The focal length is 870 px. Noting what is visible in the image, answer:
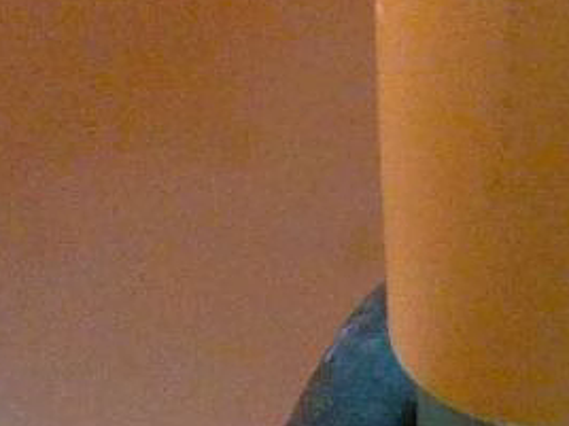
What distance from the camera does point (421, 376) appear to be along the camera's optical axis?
0.200 ft

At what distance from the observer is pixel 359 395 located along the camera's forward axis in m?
0.07

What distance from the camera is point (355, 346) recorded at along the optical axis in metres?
0.07

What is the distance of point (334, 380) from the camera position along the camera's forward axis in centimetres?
7.2

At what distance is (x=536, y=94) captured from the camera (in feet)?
0.18

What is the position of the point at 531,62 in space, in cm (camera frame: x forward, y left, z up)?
(5.6, -1.6, 1.0)

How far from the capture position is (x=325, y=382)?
7.3 centimetres

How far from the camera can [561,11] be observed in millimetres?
54

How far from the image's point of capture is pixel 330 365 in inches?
2.93

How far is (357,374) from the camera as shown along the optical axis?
0.235 ft
